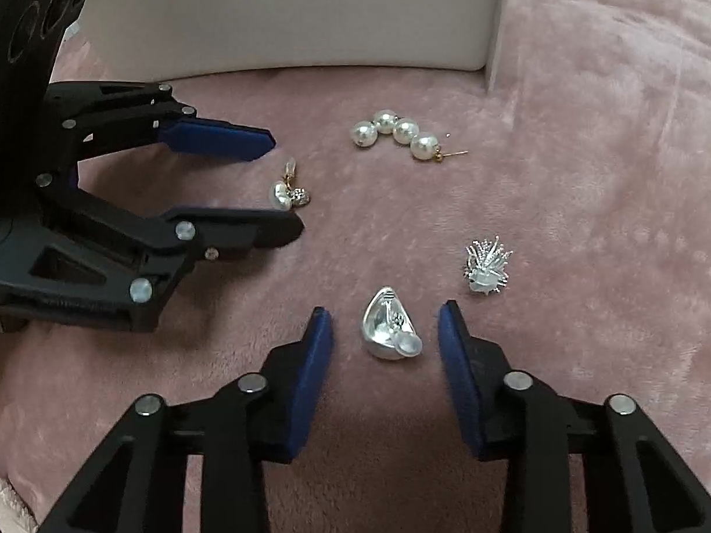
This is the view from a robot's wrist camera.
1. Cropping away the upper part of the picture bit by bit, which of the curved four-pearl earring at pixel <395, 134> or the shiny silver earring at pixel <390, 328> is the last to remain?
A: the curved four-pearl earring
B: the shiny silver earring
B
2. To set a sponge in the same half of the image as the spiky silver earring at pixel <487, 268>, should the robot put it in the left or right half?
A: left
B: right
B
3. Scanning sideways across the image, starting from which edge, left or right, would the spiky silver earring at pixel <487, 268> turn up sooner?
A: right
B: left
A
